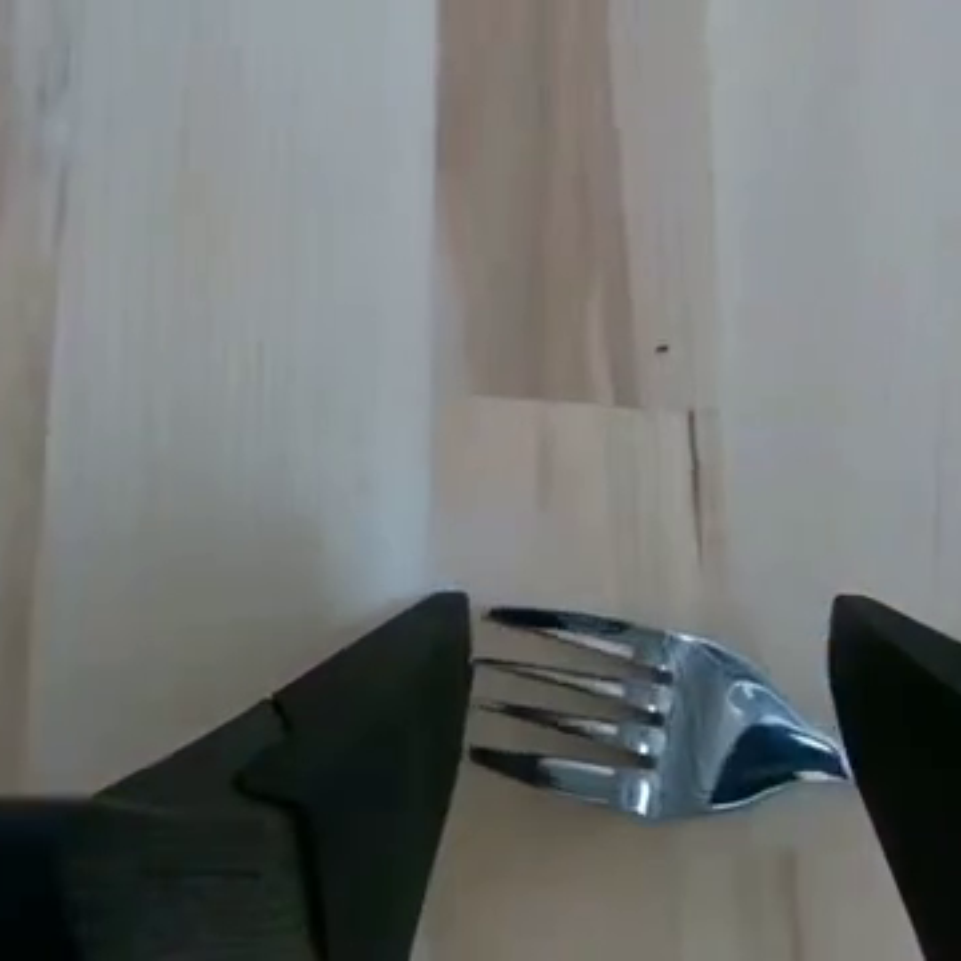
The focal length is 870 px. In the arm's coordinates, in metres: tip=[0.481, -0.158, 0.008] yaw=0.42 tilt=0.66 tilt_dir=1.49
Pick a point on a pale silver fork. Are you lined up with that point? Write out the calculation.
Pale silver fork: at (644, 727)
Where the gripper would land if it went straight down: (638, 633)
Offset right in the image ≈ 0.000 m
Offset up in the image ≈ -0.011 m
Image right, in the arm's axes = (cos(yaw), sin(yaw)) = (cos(0.42), sin(0.42)) = (0.913, 0.408)
Image up, in the arm's axes = (-sin(yaw), cos(yaw)) = (-0.408, 0.913)
Move = offset right * image right + offset up * image up = 0.000 * (0.913, 0.408) + (-0.011) * (-0.408, 0.913) = (0.004, -0.010) m
Target = tip + move = (0.481, -0.158) + (0.004, -0.010) = (0.485, -0.168) m
Length of the move = sqrt(0.004^2 + (-0.010)^2) = 0.011 m
Lined up (within 0.02 m)? 0.011 < 0.02, so yes
